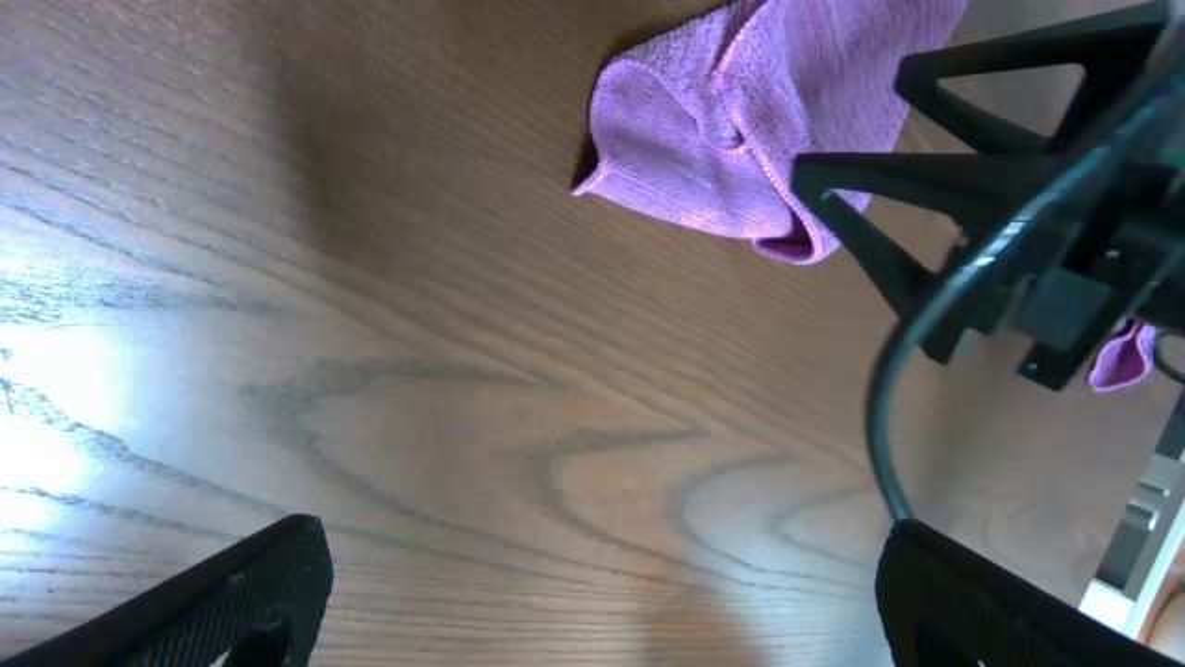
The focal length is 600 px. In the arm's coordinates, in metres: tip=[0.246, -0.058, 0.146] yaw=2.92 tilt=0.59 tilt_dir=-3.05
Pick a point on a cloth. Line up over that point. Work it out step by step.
Cloth: at (760, 86)
Spot straight below the gripper: (366, 321)
Gap right in the picture: about 0.170 m
Gap up in the picture: about 0.091 m
Picture right, in the arm's axes = (cos(yaw), sin(yaw)) = (cos(2.92), sin(2.92)) = (-0.976, 0.220)
Picture up, in the arm's axes = (-sin(yaw), cos(yaw)) = (-0.220, -0.976)
Move = gap right * picture right + gap up * picture up = 0.170 * (-0.976, 0.220) + 0.091 * (-0.220, -0.976) = (-0.186, -0.051) m
Goal = tip + move = (0.246, -0.058) + (-0.186, -0.051) = (0.060, -0.109) m
Distance to move = sqrt((-0.186)^2 + (-0.051)^2) = 0.193 m
Lined up before moving (within 0.02 m)? 0.193 >= 0.02, so no
